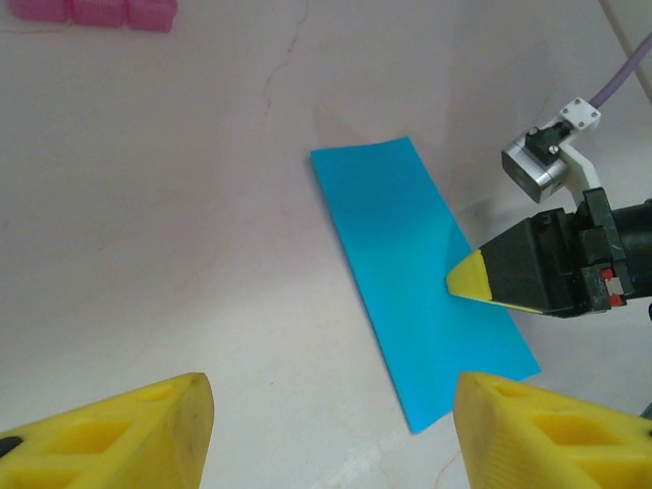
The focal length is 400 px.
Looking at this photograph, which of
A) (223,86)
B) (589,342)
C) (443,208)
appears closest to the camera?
(223,86)

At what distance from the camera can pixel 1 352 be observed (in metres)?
0.181

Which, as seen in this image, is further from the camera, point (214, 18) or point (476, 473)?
point (214, 18)

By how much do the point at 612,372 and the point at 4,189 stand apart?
1.555 ft

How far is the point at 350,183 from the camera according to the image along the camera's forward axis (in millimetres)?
290

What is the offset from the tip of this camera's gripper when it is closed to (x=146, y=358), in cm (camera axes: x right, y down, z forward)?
(-9.4, 2.4, 11.1)

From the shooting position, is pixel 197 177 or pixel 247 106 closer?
pixel 197 177

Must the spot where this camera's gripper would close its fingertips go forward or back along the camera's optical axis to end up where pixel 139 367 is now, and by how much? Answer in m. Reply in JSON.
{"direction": "forward", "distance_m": 0.109}

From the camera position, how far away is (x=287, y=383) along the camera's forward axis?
0.764ft

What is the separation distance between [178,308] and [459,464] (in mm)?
211

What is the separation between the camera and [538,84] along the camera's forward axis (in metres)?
0.435

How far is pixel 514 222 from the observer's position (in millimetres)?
357

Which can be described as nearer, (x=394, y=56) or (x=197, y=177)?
(x=197, y=177)

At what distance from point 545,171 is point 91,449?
0.281 m

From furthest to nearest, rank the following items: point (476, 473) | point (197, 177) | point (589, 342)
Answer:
1. point (589, 342)
2. point (197, 177)
3. point (476, 473)

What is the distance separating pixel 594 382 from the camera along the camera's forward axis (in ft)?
1.138

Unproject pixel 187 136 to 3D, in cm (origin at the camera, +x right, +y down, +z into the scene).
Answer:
(-8.5, -6.7, 24.6)

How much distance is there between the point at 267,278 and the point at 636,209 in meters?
0.226

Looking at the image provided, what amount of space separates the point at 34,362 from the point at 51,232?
0.207 feet

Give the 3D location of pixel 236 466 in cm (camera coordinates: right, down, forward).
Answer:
(-4.7, 11.7, 21.0)

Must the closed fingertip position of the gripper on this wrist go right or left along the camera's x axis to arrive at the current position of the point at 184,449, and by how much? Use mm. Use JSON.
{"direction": "left", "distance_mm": 30}

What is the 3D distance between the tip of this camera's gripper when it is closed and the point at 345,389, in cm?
16.3

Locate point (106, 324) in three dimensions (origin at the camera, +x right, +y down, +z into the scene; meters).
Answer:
(-0.111, 0.041, 0.201)

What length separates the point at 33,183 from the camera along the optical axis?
20.3cm

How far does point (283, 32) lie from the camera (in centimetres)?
30.0

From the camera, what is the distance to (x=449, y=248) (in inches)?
12.35

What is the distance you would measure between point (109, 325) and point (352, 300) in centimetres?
14.3
